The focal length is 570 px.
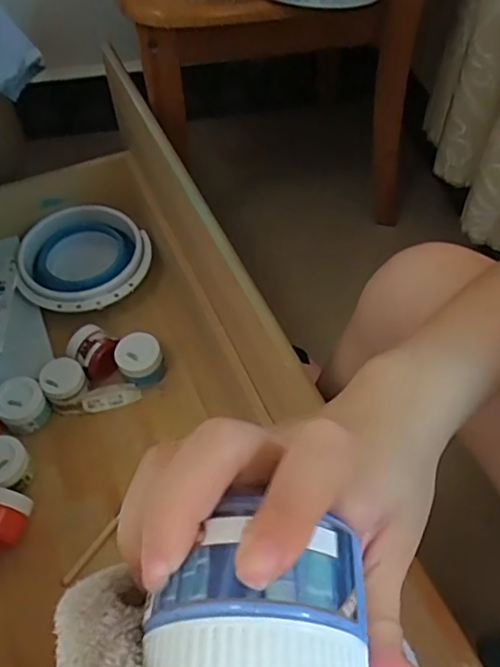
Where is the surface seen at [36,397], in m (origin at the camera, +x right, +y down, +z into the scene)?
(-0.278, 0.083, 0.750)

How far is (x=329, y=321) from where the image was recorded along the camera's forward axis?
98.5cm

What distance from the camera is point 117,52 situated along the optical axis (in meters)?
0.80

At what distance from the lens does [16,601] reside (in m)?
0.66

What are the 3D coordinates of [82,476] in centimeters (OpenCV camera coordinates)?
(-21.5, 18.4, 74.3)

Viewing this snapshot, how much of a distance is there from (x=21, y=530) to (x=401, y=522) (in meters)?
0.59

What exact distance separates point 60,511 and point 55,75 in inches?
30.09

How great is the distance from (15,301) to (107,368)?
0.18 meters

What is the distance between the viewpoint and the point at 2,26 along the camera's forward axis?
71.0 cm

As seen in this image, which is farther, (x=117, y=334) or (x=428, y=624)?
(x=117, y=334)

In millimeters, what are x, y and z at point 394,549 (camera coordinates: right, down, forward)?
(49, 73, 192)

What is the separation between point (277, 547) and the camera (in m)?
0.14

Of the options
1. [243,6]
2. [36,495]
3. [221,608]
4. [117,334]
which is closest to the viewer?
[221,608]

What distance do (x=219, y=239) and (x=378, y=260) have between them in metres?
0.58

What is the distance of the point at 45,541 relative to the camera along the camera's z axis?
0.69m

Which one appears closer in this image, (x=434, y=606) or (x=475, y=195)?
(x=434, y=606)

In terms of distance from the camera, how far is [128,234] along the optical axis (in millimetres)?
916

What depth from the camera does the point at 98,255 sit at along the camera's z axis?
0.92 meters

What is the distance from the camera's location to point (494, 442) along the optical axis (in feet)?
1.31

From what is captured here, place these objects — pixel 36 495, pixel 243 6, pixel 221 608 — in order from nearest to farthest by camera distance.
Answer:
pixel 221 608 → pixel 243 6 → pixel 36 495

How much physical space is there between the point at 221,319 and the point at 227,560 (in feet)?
1.79

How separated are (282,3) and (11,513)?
668mm

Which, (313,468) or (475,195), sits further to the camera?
(475,195)
